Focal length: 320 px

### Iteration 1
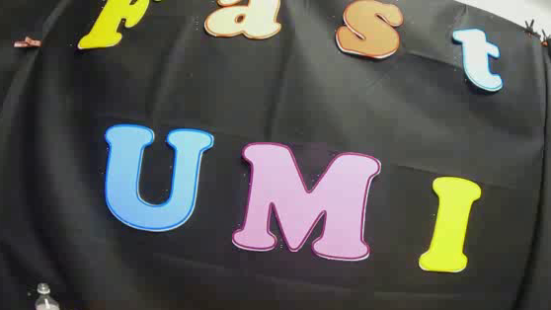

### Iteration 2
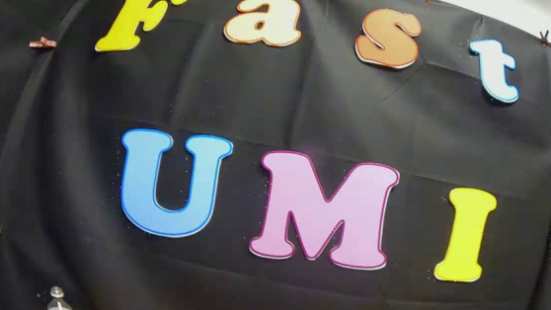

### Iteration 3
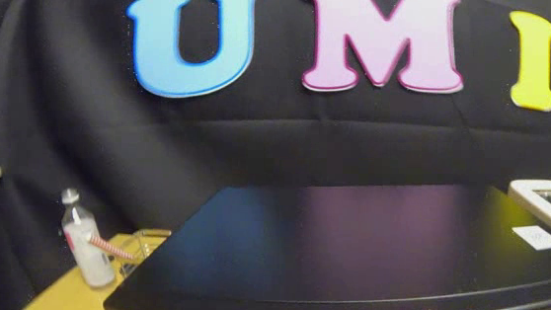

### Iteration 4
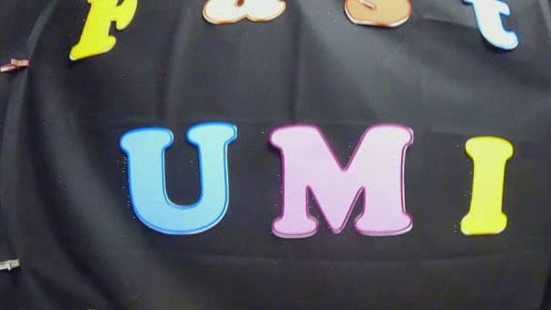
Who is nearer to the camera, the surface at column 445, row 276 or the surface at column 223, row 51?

the surface at column 445, row 276

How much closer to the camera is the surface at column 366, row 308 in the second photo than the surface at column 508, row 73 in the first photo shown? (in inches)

6.7 in

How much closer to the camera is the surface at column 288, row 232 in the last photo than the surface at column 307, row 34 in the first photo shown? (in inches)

4.8 in

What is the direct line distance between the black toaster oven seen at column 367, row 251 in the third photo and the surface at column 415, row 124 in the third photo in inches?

22.4 in

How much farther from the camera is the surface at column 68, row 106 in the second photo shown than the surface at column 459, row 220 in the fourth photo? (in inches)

7.2 in

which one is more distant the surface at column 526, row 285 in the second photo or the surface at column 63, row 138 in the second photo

the surface at column 63, row 138 in the second photo

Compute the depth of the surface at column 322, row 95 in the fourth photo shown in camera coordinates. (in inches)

33.2 in

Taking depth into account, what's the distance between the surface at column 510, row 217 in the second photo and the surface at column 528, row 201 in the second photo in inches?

3.9 in

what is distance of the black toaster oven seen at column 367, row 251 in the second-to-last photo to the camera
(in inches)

7.8 in

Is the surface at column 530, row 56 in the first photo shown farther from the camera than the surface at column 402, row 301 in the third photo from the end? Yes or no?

yes

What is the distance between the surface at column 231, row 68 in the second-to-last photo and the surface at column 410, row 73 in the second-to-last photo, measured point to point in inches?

15.7 in

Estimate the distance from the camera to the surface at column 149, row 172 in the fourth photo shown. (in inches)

34.4 in

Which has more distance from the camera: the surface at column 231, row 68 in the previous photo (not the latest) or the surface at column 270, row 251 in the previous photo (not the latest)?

the surface at column 231, row 68 in the previous photo (not the latest)

